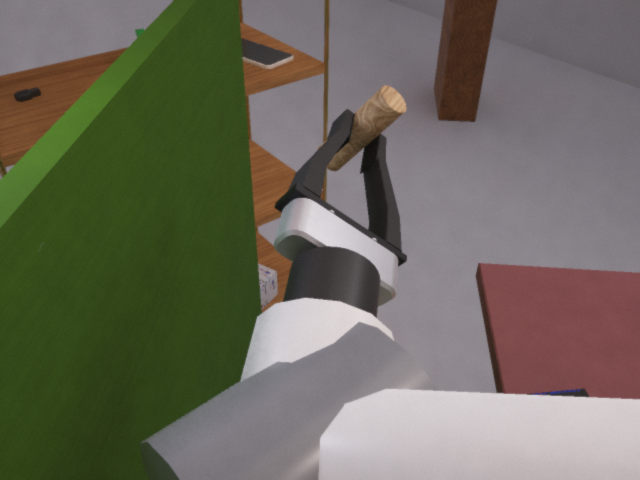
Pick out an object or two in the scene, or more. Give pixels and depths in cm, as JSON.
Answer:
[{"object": "cylinder", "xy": [370, 123], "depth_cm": 42.2}]

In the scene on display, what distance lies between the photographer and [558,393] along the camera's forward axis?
0.662m

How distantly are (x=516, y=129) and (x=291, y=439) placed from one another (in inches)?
109.46

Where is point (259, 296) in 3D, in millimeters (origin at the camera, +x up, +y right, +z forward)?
(-92, -99, 967)

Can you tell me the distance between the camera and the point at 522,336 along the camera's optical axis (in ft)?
2.508

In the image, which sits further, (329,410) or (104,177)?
(104,177)

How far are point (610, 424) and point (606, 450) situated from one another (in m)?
0.010

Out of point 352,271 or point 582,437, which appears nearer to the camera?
point 582,437

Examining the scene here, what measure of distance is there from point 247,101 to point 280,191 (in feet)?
0.880

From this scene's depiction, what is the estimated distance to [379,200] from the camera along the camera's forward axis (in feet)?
1.340

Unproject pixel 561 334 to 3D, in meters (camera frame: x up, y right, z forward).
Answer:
(-0.122, 0.313, 0.768)

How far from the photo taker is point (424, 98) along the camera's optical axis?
3045 mm

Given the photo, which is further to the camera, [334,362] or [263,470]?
[334,362]

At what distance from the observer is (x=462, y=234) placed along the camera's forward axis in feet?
7.002

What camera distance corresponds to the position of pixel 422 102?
300.7cm

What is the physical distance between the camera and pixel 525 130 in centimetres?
277.3

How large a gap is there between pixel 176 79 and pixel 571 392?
531 millimetres

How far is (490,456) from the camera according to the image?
7.71 inches
